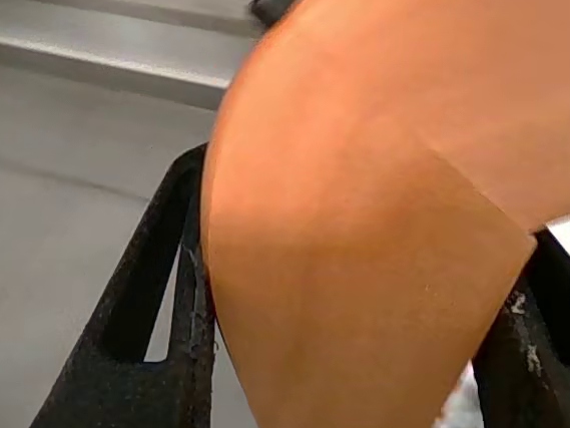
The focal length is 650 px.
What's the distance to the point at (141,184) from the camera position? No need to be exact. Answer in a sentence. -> I'd estimate 1.2 m.
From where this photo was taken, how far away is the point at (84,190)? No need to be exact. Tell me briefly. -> 1.2 m or so.
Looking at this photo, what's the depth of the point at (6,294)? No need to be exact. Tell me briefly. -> Somewhere near 1.1 m.
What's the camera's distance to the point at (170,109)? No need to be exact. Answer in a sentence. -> It's roughly 1.3 m from the lens.
